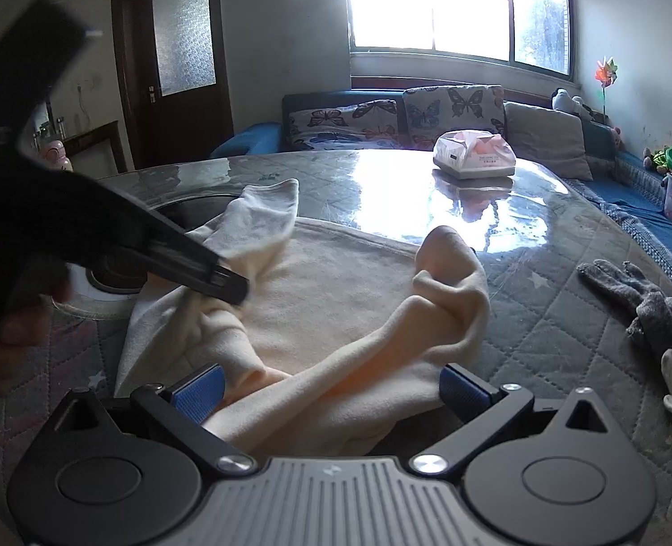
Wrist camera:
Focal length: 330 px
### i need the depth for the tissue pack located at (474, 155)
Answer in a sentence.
The tissue pack located at (474, 155) appears at a camera distance of 17.7 in.

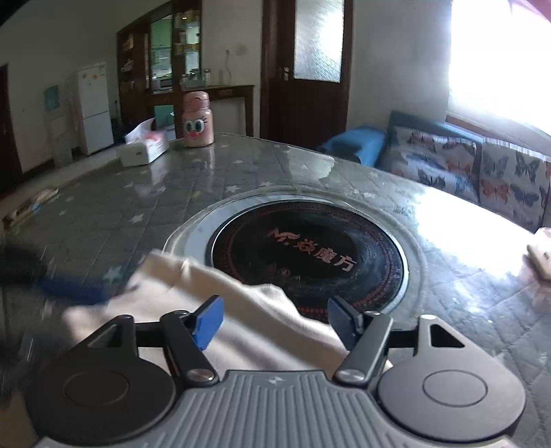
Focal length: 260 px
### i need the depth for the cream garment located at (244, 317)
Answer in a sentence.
The cream garment located at (244, 317) appears at a camera distance of 7.6 in.

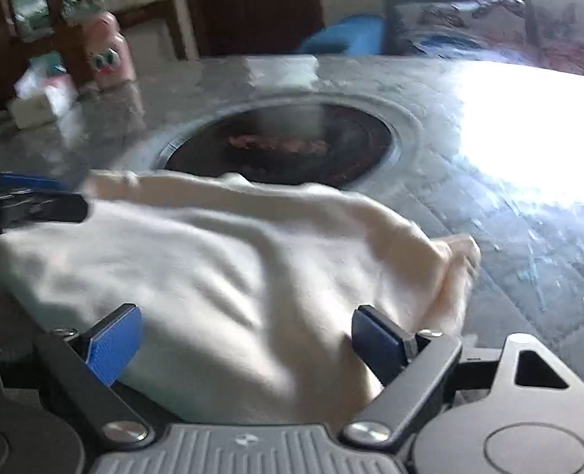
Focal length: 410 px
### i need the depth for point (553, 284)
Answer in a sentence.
Point (553, 284) appears at a camera distance of 8.1 in.

